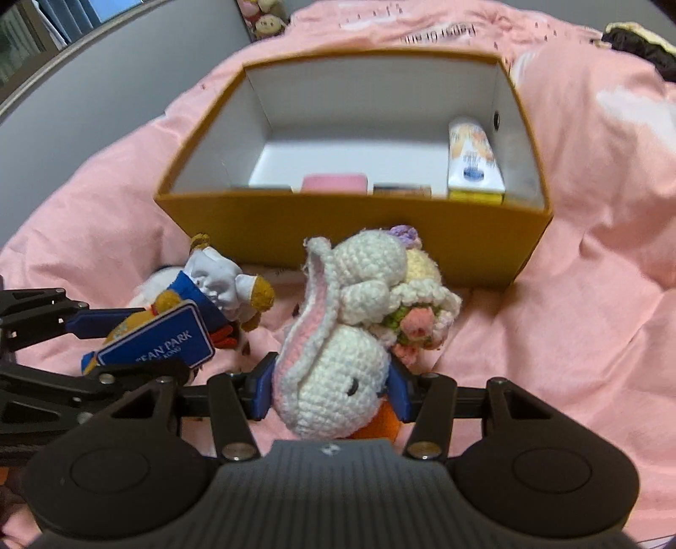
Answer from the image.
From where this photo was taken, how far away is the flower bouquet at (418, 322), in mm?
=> 126 mm
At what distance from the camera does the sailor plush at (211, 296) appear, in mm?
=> 168 mm
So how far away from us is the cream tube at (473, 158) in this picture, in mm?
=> 280 mm
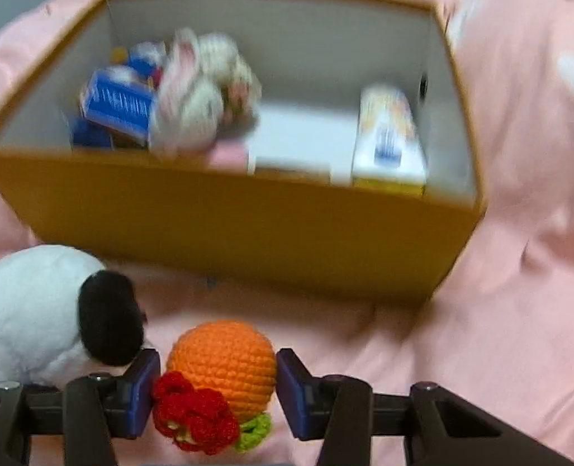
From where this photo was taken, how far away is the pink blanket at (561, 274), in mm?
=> 206 mm
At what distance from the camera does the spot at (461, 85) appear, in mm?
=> 227 mm
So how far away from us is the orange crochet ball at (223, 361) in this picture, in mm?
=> 125 mm
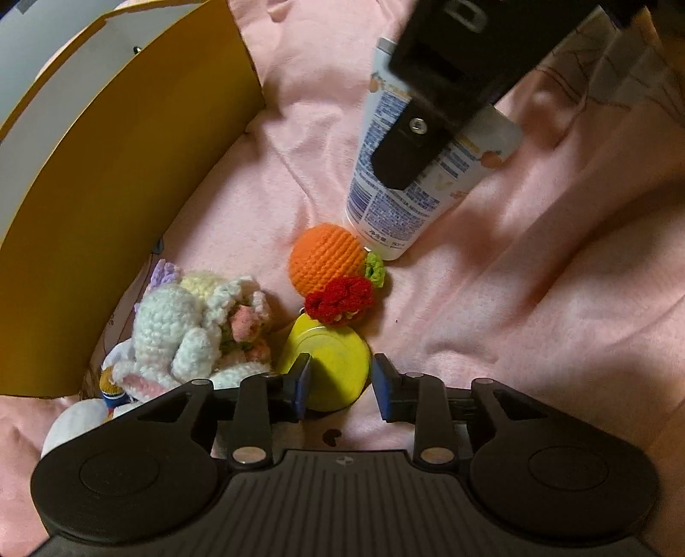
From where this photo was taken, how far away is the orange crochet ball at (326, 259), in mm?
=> 159 mm
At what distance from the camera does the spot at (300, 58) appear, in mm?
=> 165 mm
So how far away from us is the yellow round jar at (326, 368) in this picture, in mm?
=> 154 mm
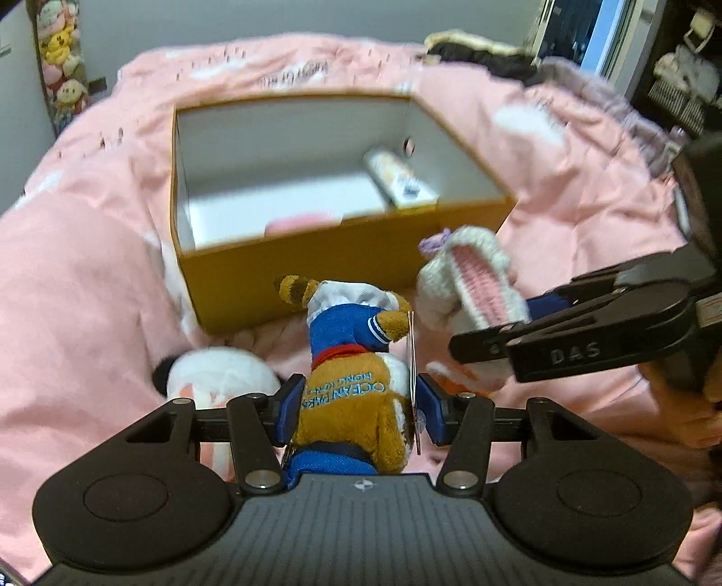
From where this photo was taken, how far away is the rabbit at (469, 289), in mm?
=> 185 mm
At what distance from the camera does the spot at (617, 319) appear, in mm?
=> 105 mm
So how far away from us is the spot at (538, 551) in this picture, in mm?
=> 37 mm
